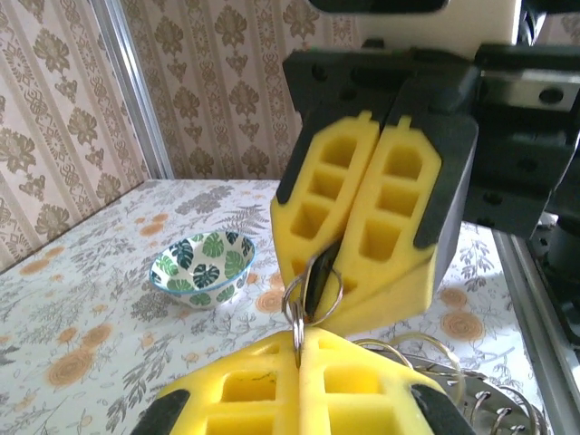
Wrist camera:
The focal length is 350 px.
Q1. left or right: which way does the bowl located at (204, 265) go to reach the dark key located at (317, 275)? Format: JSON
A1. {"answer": "right"}

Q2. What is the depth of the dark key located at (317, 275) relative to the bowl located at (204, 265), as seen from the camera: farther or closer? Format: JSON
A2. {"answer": "closer"}

